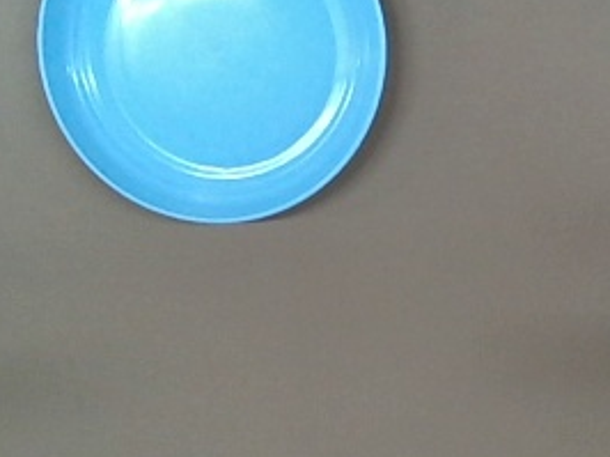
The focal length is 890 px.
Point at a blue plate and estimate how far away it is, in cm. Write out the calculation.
Position in the image: (209, 14)
Endpoints: (40, 45), (384, 45)
Apparent size = 384 - 40 = 344 px
Real size ≈ 19.8 cm
Distance from the camera = focal length * real size / apparent size = 890 * 19.8 / 344 = 51.2 cm
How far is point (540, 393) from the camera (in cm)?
56.8
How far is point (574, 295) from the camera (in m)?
0.556
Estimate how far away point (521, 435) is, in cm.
57.3
